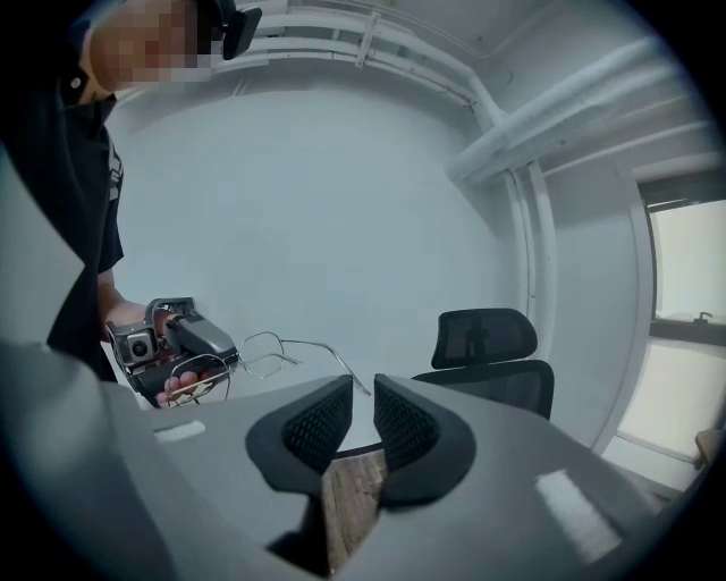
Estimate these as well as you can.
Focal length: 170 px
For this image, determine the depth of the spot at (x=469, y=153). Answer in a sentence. The spot at (x=469, y=153) sits about 87.7 cm away.
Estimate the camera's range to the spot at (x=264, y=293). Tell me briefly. Close to 80.1 cm.
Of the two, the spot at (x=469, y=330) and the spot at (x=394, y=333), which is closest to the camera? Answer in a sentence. That's the spot at (x=469, y=330).
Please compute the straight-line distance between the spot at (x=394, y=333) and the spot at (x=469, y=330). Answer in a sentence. That's roughly 55.2 cm.
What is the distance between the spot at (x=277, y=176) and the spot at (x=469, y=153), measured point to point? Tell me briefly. 124.7 cm
